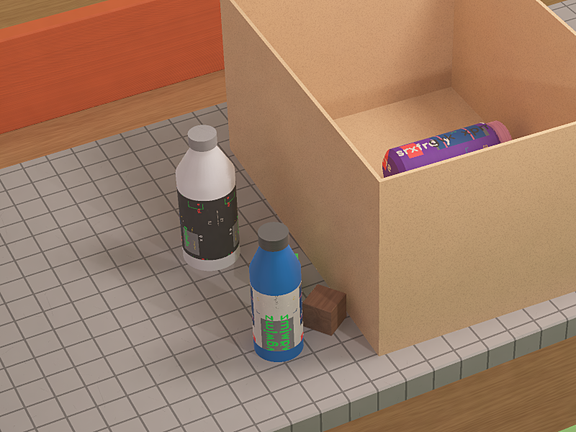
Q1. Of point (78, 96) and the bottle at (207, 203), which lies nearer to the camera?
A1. bottle at (207, 203)

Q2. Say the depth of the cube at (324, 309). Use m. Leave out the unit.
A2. 1.62

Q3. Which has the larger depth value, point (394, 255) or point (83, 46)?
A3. point (83, 46)

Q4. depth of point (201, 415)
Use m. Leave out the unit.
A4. 1.55

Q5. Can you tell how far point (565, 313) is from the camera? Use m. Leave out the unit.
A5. 1.65

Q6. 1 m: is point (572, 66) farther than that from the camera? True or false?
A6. True.

